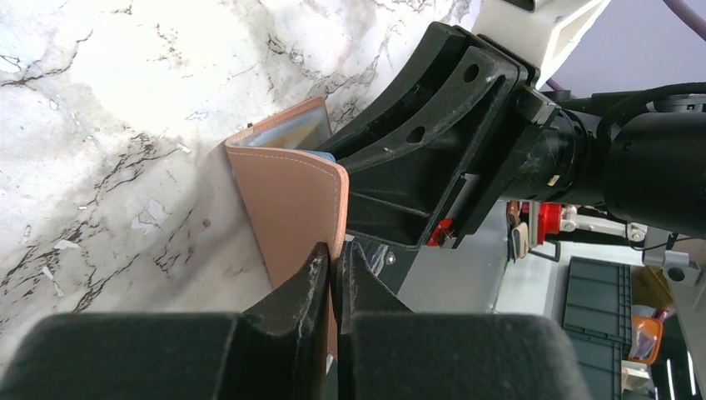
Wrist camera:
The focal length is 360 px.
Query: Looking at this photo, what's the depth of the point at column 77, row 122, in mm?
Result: Approximately 120 millimetres.
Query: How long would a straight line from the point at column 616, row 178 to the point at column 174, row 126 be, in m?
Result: Approximately 0.21 metres.
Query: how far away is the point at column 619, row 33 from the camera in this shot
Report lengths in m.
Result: Roughly 0.52 metres from the viewpoint.
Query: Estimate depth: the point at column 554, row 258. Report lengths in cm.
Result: Somewhere near 253 centimetres.
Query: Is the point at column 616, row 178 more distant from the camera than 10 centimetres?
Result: yes
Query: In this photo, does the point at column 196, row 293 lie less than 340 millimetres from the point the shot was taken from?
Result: yes
